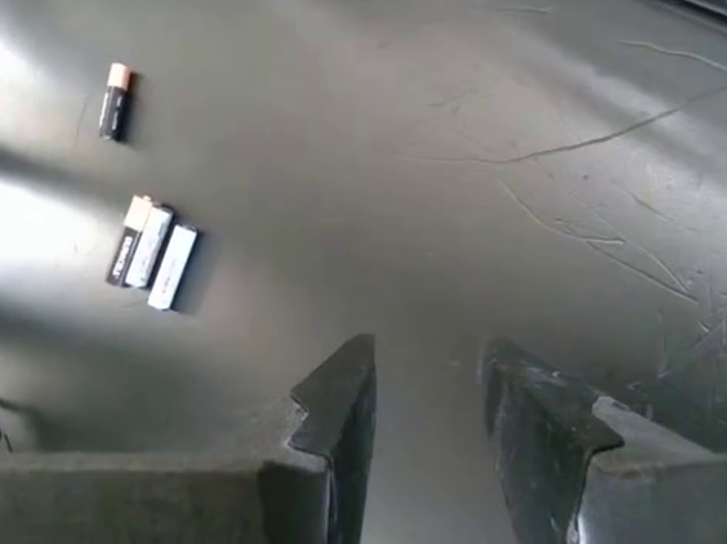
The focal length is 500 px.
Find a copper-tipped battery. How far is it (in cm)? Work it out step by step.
Location: (119, 77)
Endpoints: (109, 139), (121, 65)
Apparent size = √((121 − 109)² + (139 − 65)²) = 75 px
Real size ≈ 4.4 cm
Depth = focal length × real size / apparent size = 500 × 4.4 / 75 = 29.3 cm
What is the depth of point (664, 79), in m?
0.14
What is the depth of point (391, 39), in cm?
19.8
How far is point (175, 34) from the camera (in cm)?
27.8
